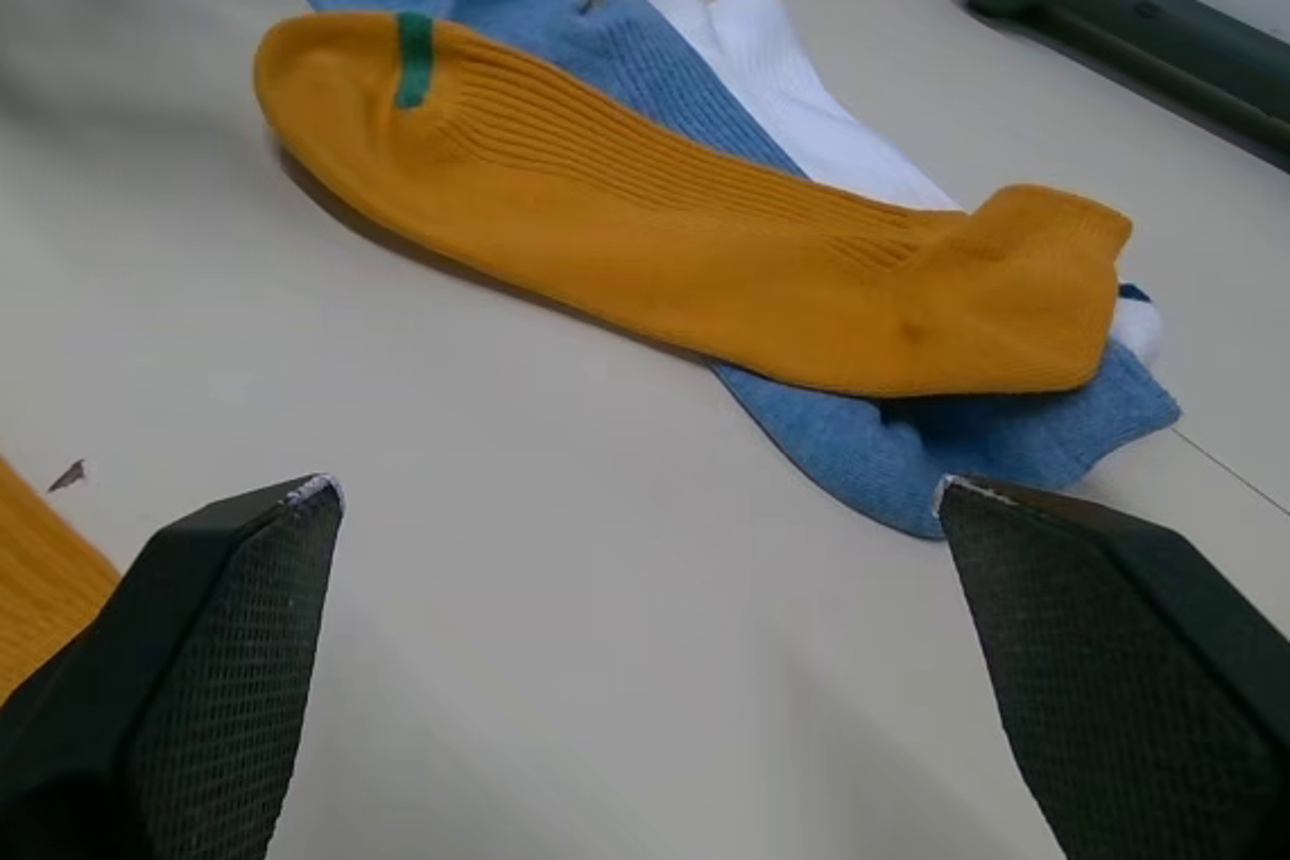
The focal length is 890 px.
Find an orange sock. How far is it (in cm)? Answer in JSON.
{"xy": [458, 139], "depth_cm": 22.1}
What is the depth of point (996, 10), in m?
0.405
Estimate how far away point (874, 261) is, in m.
0.218
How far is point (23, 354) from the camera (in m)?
0.156
